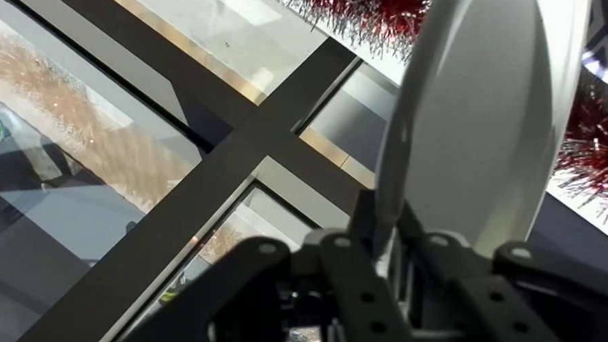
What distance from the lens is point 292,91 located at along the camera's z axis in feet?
2.02

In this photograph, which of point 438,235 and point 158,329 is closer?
point 158,329

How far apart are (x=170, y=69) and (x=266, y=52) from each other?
589 mm

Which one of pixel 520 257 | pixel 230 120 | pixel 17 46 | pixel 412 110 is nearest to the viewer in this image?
pixel 520 257

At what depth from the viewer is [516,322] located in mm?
92

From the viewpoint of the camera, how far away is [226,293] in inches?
4.17

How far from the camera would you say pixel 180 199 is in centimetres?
49.2

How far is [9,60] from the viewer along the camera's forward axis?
0.76 metres

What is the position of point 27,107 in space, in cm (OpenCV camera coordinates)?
(-47.4, -10.9, 84.1)

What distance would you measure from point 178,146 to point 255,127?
0.371ft

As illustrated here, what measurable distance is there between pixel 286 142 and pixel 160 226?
0.17m

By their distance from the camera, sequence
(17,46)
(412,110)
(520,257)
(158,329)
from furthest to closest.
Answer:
(17,46) → (412,110) → (520,257) → (158,329)

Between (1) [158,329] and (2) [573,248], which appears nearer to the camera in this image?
(1) [158,329]

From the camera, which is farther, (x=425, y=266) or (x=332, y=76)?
(x=332, y=76)

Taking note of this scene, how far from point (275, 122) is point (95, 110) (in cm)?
31.2

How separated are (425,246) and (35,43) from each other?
64.9cm

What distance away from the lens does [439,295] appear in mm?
113

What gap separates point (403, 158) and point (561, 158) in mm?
279

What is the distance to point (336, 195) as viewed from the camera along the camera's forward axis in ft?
1.79

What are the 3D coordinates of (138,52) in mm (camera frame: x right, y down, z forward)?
(-185, -132, 552)

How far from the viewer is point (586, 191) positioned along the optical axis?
38.6cm

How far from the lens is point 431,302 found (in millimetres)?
121

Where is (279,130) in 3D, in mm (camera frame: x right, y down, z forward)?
(-28, -46, 568)
